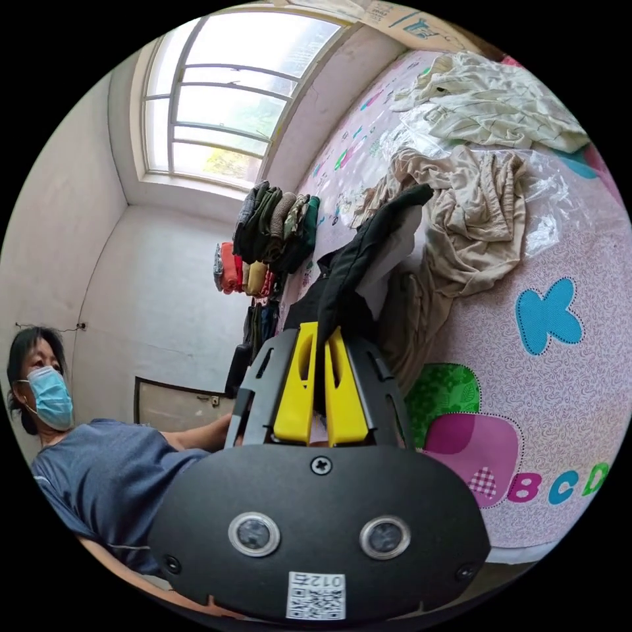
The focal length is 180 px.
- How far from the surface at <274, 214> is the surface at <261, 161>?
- 2.26m.
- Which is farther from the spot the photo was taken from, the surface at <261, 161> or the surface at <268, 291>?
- The surface at <261, 161>.
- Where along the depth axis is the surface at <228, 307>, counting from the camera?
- 2.81m.
